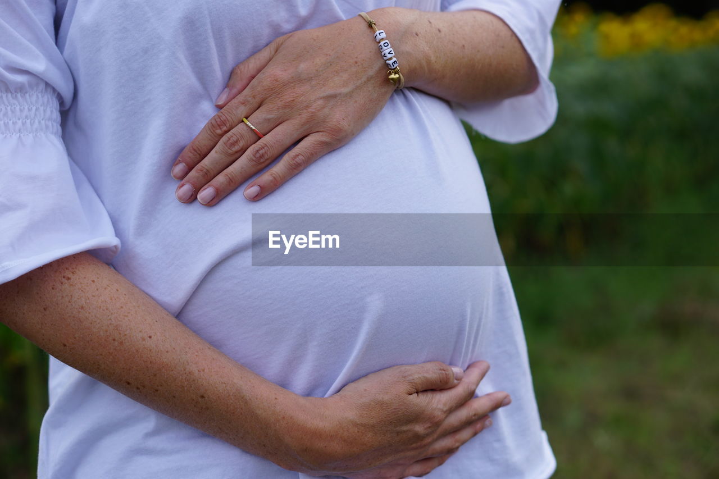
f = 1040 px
1. How far does the beaded bracelet lie from the point of view of this shot?
Options: 45.0 cm | 70.6 cm
70.6 cm
2. How far does point (230, 382) lie from the point of view of this shot?
Options: 32.0 cm | 127.2 cm | 63.8 cm | 253.4 cm
63.8 cm
3. How far does point (276, 251) lie from the point of view of this shot?
Options: 96.6 cm | 66.4 cm | 45.7 cm | 140.4 cm
66.4 cm
